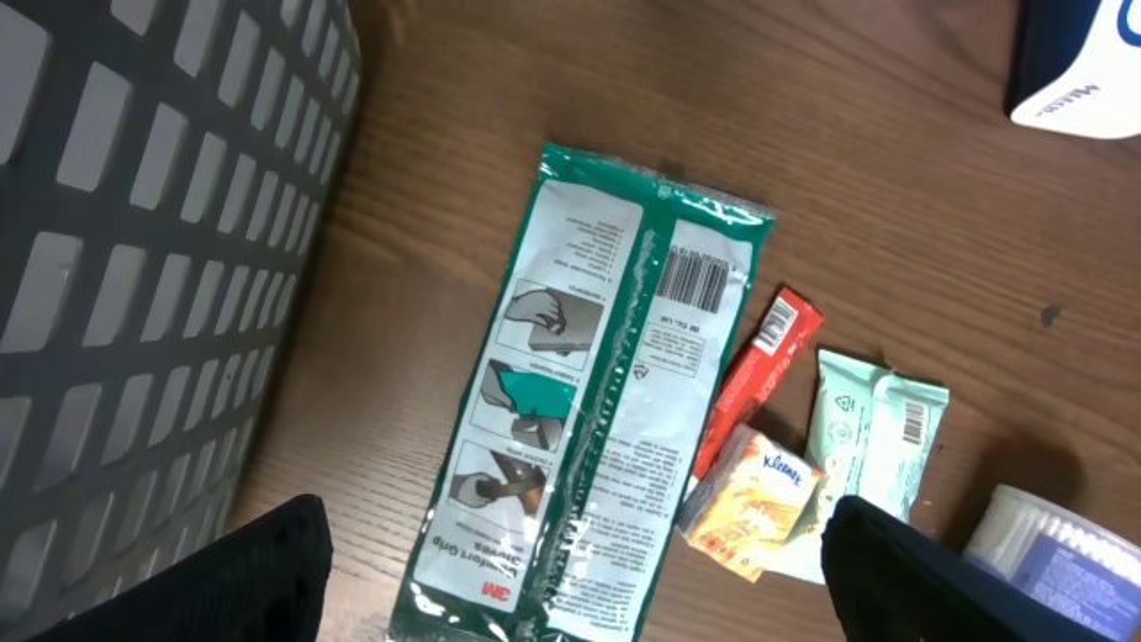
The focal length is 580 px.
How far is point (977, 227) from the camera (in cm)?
36.4
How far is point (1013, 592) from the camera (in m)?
0.063
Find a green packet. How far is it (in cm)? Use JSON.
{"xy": [632, 268], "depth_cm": 32.6}
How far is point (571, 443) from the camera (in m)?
0.320
